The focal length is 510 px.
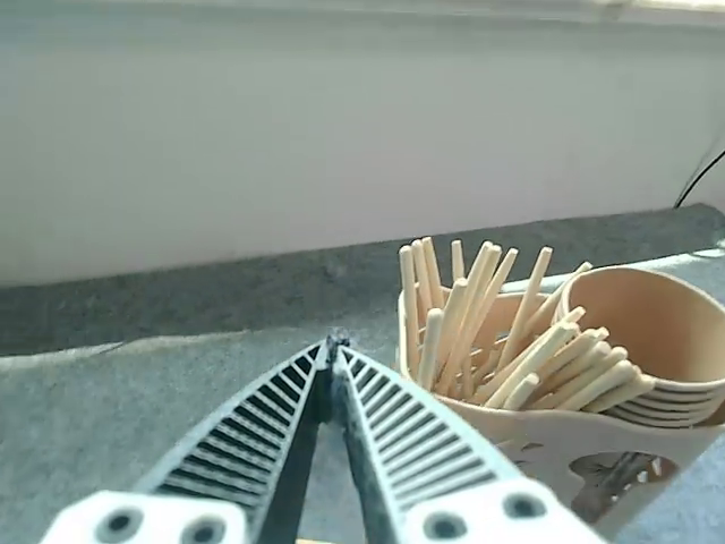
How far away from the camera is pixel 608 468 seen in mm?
243

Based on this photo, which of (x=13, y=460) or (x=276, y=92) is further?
(x=276, y=92)

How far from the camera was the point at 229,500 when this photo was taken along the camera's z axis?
8.1 cm

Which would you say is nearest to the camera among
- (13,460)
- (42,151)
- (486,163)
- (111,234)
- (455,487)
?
(455,487)

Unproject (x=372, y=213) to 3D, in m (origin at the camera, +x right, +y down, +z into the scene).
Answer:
(0.010, -0.062, 0.529)

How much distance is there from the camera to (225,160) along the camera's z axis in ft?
1.465

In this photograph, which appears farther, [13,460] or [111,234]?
[111,234]

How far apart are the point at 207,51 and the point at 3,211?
0.214 meters

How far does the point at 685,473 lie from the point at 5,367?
51.3cm

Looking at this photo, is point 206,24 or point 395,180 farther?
point 395,180

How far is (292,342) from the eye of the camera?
1.430 feet

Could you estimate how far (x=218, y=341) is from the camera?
43.3cm

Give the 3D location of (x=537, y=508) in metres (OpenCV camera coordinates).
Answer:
(0.026, 0.034, 0.075)

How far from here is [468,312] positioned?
241 millimetres

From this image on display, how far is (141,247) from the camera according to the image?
478 mm

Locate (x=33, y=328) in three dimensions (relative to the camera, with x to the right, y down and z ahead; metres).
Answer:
(-0.278, 0.046, 0.433)

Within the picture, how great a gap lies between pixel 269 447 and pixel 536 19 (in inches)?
17.67

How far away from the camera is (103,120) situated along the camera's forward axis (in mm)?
395

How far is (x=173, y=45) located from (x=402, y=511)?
386 millimetres

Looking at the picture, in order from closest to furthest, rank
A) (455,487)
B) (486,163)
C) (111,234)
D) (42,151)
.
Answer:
(455,487) → (42,151) → (111,234) → (486,163)

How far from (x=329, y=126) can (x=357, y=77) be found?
0.048 m

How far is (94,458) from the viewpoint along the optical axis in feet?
1.130

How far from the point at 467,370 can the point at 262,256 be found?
0.324 meters
